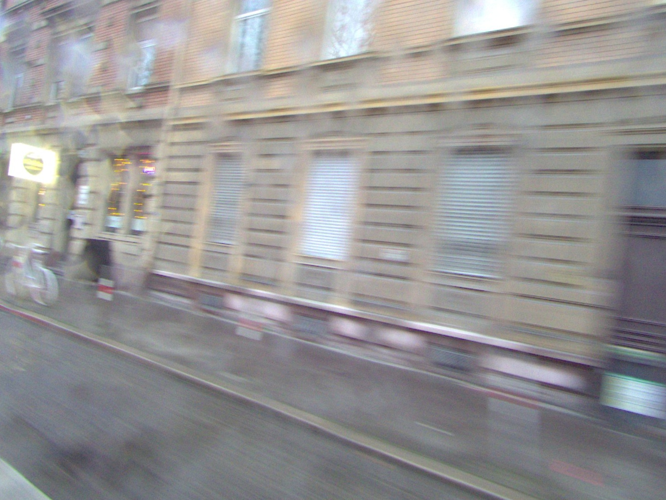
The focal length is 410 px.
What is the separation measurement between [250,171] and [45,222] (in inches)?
326

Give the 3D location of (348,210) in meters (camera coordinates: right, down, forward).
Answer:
(0.28, -0.69, 7.49)

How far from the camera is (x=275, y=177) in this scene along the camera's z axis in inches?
320

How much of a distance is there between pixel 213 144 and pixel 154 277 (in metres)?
3.35

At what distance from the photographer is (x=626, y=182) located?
545 centimetres

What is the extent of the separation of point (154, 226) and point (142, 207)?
1.66 metres

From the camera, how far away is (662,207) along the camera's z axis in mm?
5194

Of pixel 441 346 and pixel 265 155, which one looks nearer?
pixel 441 346

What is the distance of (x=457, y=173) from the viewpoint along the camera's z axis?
6544mm

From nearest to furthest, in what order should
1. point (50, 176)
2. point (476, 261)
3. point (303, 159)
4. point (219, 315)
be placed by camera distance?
point (476, 261) → point (303, 159) → point (219, 315) → point (50, 176)

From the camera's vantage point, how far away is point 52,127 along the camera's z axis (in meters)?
12.5

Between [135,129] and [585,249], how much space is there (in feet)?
33.8

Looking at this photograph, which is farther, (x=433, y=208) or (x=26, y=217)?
(x=26, y=217)

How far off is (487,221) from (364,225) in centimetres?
200

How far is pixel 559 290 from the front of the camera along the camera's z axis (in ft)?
18.0

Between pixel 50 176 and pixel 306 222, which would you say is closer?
pixel 306 222

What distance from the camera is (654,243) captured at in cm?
525

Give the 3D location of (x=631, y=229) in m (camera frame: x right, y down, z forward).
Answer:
(3.89, -0.25, 5.38)

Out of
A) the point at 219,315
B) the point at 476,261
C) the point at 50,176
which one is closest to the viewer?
the point at 476,261

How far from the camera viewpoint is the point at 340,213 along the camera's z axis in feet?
24.8

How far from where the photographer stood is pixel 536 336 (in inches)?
220

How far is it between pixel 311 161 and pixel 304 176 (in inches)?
12.1

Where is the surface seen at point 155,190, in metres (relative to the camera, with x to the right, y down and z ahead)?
(-4.29, -1.38, 9.99)
